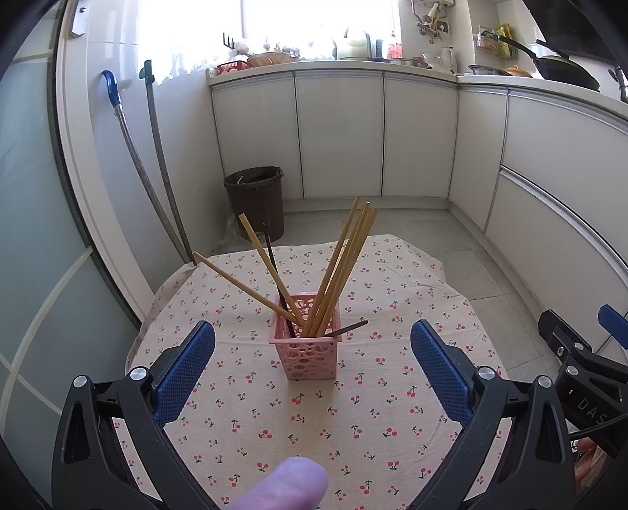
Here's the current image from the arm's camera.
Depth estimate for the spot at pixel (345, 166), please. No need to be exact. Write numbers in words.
forty-four inches
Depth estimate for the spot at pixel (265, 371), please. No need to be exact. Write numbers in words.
twelve inches
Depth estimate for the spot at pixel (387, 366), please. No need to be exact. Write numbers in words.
twelve inches
